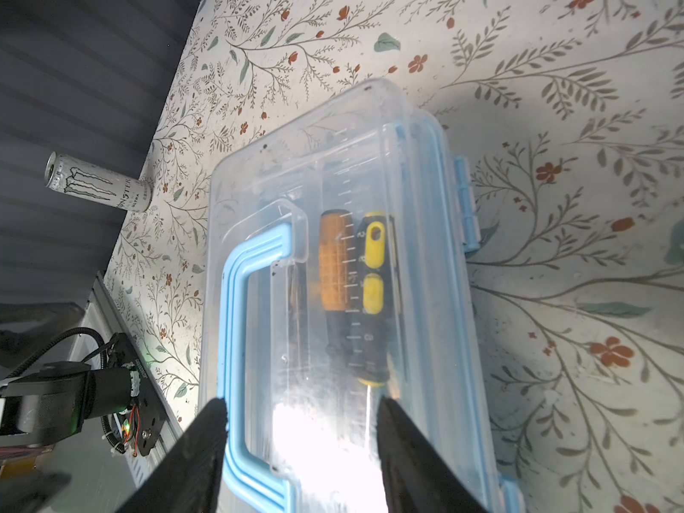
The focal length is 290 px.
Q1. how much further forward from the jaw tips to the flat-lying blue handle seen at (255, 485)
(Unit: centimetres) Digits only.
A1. 1.5

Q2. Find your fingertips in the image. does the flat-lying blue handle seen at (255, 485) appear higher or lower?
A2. Lower

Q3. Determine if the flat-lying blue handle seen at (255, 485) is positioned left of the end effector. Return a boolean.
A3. True

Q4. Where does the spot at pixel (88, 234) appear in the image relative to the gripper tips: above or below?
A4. Above

